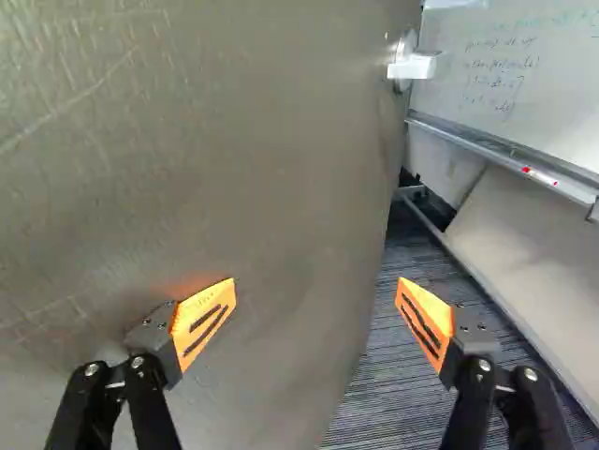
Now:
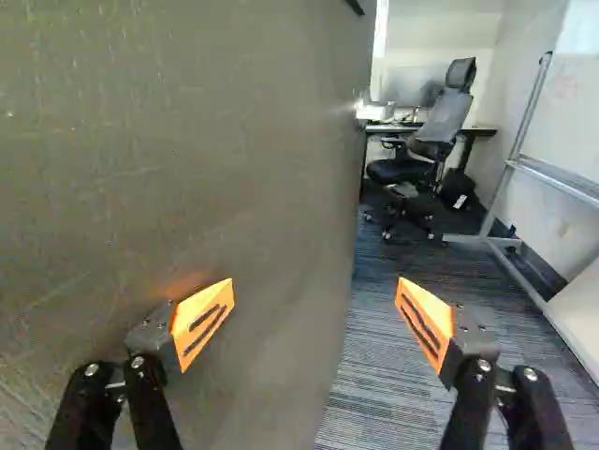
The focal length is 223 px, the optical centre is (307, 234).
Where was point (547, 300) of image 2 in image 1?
[443, 231]
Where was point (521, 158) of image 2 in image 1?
[412, 114]
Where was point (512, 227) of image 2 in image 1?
[417, 175]
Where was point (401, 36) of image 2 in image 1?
out of view
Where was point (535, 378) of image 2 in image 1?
on the gripper
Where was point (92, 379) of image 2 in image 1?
on the gripper
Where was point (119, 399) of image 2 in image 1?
on the gripper
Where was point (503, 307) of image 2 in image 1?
[412, 243]
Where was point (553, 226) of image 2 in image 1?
[444, 169]
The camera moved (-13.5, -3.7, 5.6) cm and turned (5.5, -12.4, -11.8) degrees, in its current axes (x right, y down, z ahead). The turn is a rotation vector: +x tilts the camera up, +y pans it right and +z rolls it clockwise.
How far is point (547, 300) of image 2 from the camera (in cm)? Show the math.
Same point in image 1: (443, 231)
Lens distortion: too large to triangulate
Estimated depth ≈ 126.0 cm
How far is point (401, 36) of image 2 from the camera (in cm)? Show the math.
Same point in image 1: out of view, so can't triangulate
Estimated depth ≈ 223.5 cm
